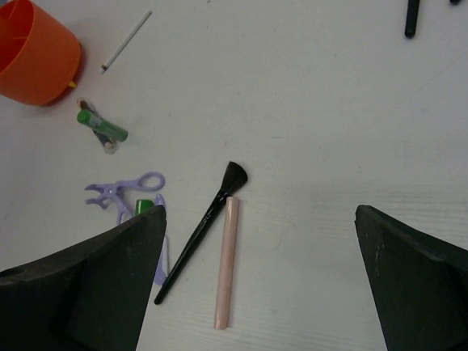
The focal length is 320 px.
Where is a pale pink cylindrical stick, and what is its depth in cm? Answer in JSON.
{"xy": [232, 202], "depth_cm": 33.6}
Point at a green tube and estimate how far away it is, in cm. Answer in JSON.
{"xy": [86, 117], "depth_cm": 38.4}
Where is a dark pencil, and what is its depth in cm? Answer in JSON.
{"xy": [455, 0], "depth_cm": 31.3}
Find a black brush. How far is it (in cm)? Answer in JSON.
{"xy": [236, 177], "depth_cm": 34.4}
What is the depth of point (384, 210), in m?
0.286
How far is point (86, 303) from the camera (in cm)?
8.3
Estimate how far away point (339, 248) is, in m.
0.291
